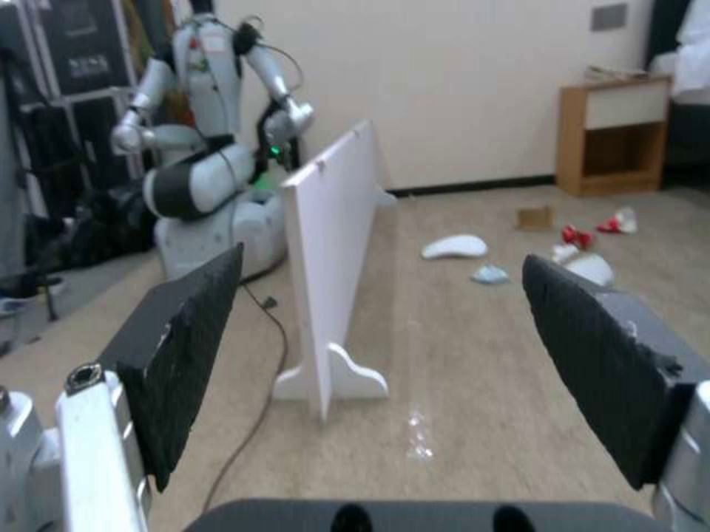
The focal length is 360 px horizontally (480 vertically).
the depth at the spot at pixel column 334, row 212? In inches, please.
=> 40.0in.
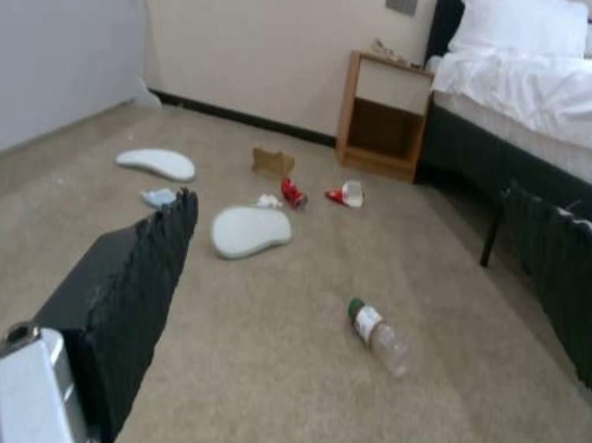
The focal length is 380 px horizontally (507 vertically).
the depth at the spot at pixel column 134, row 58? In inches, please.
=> 81.3in.
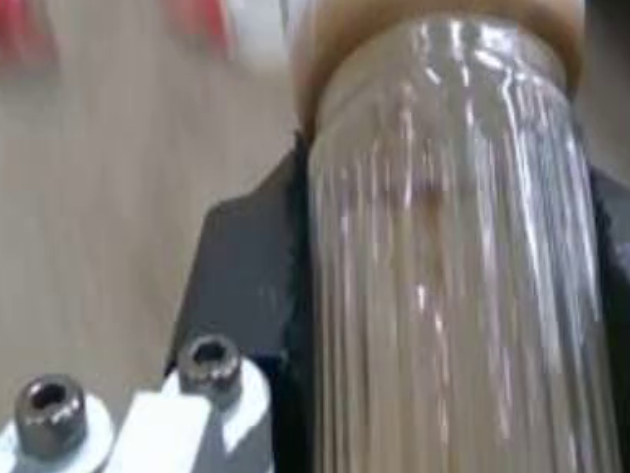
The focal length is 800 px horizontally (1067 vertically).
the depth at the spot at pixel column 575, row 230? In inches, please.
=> 4.1in.
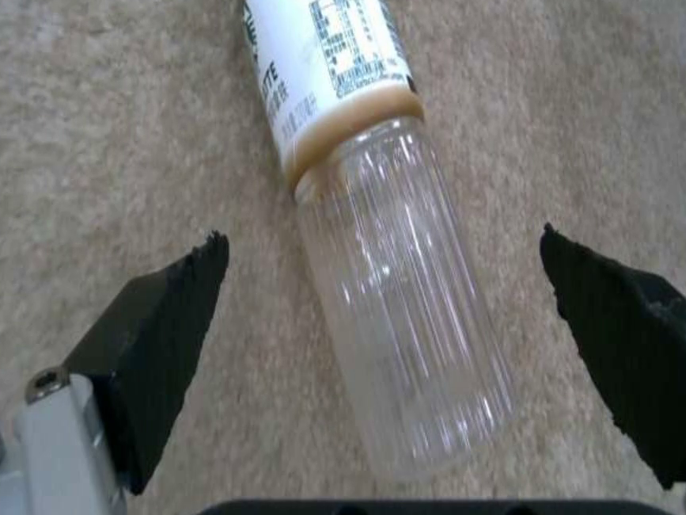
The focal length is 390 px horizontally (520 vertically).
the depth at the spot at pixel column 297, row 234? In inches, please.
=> 6.4in.
